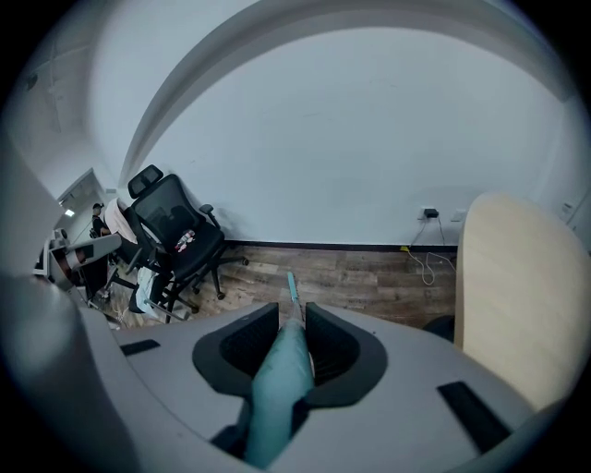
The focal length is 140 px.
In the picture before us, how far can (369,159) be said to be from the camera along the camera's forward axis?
59.7cm

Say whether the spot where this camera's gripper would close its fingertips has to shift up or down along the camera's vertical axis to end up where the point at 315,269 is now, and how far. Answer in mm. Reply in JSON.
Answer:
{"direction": "down", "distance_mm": 224}

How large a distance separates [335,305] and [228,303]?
88.2 centimetres

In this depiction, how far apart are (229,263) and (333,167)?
4.374 ft

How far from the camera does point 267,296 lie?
3.418 ft

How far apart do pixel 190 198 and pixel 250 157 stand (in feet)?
2.98

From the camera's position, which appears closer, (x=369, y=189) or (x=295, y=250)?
(x=369, y=189)

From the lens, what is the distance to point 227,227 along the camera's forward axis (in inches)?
54.79

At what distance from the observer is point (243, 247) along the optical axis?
4.984 ft

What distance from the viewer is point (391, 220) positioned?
811mm

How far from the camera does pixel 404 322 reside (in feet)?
2.16

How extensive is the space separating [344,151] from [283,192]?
44.8 cm

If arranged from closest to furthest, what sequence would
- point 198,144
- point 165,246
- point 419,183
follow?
point 419,183, point 198,144, point 165,246

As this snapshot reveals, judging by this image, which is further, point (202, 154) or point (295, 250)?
point (295, 250)

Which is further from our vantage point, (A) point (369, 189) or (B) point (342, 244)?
(B) point (342, 244)

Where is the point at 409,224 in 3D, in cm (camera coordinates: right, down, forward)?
(76.7, -7.4, 78.2)

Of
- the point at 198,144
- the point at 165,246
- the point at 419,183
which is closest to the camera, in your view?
the point at 419,183

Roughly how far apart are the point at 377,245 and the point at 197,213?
1637 mm

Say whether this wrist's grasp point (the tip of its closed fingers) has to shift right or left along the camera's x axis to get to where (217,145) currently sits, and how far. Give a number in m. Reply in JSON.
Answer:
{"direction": "left", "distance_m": 0.490}

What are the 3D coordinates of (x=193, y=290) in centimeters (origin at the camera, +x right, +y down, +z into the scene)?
(-104.1, 56.9, 118.9)

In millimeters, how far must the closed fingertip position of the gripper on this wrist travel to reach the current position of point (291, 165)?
776

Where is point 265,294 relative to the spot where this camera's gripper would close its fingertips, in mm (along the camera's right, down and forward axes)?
(-232, 423, 952)

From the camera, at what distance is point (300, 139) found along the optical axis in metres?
0.62

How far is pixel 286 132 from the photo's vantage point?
61.1 centimetres

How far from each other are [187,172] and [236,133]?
0.65 metres

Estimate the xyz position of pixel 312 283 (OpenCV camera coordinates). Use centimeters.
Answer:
(13.3, 36.8, 102.9)

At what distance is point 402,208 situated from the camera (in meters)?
0.72
